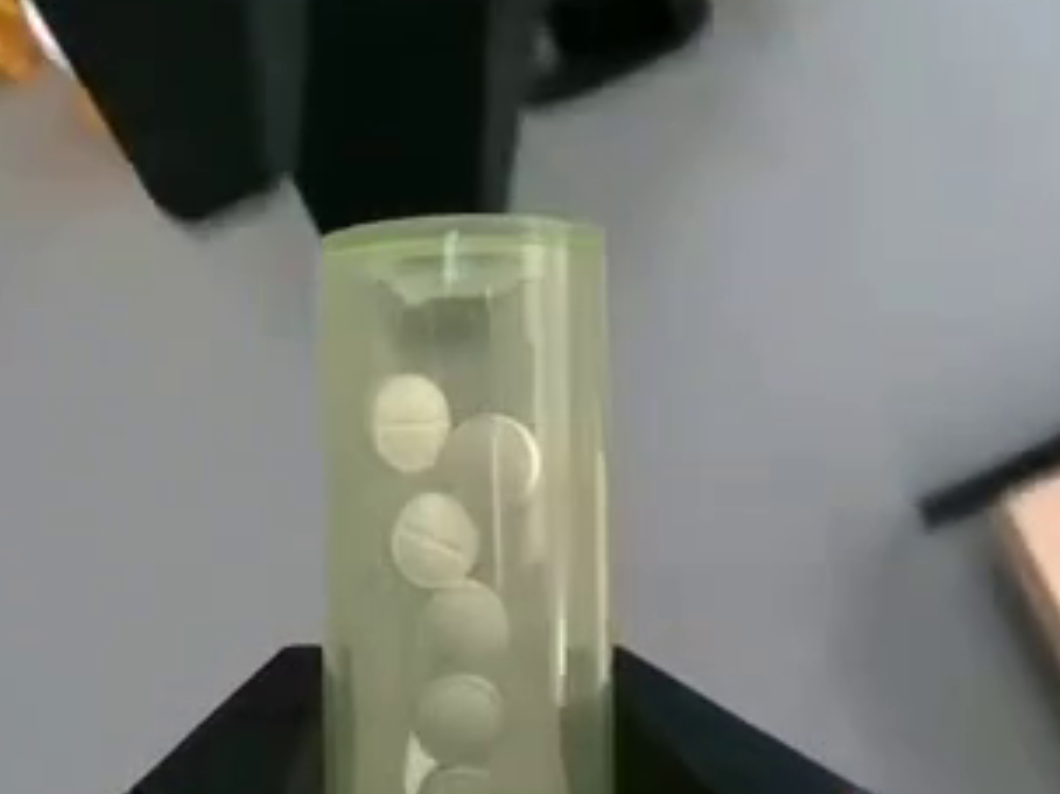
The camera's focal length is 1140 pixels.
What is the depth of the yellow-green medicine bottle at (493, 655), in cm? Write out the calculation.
Physical size ≈ 2.2 cm
Opposite edges: (327, 655), (610, 655)
Apparent size = 610 − 327 = 283 px
Depth = focal length × physical size ÷ apparent size = 1140 × 2.2 ÷ 283 = 8.9 cm
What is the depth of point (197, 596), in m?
0.38
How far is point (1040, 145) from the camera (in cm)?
41.9
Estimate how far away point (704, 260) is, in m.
0.41
